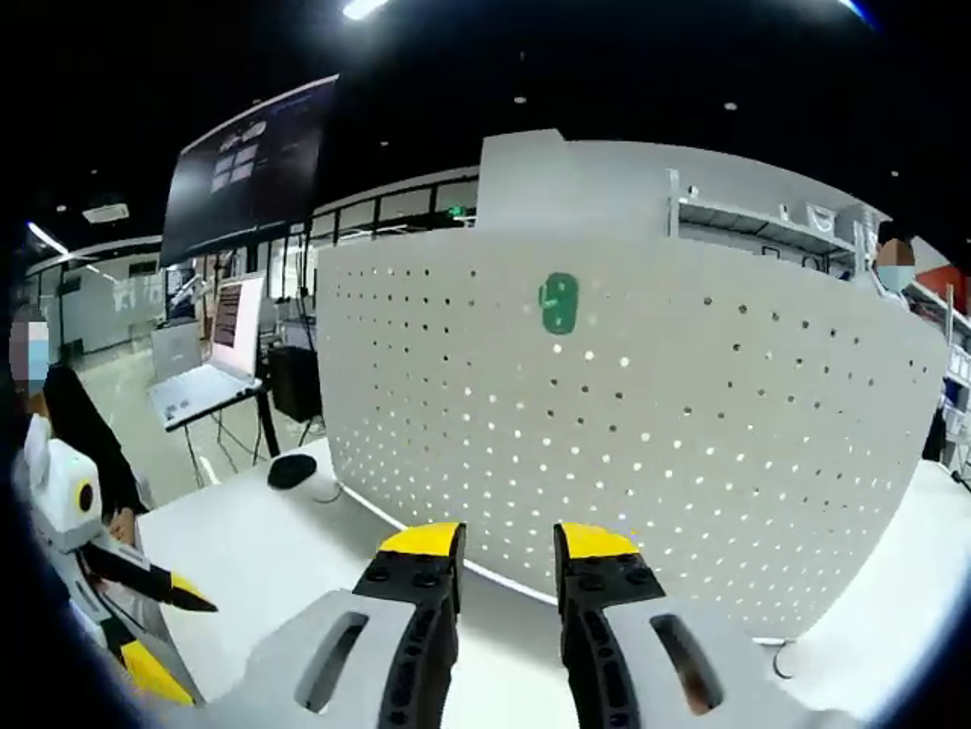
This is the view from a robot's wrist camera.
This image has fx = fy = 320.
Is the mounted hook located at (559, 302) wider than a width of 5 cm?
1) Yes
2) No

2

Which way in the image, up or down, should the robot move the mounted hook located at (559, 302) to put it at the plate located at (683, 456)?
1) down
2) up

1

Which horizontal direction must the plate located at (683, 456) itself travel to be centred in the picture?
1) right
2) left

2

